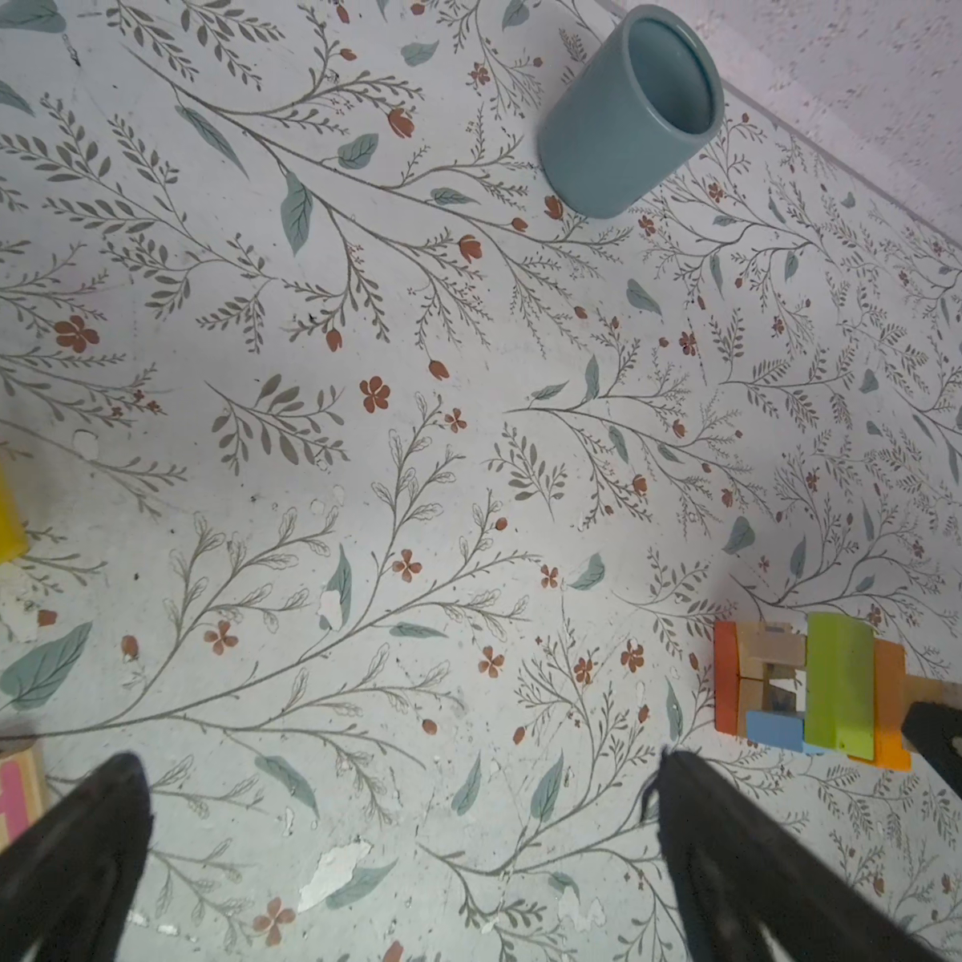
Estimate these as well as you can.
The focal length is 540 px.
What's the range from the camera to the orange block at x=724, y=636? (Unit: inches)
About 12.8 inches from the camera.
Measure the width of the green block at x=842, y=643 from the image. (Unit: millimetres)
I'd put it at 32 millimetres.
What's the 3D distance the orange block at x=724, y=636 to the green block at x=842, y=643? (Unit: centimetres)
Roughly 6.8 centimetres.
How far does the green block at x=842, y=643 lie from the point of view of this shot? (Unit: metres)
Somewhere near 0.263 metres.
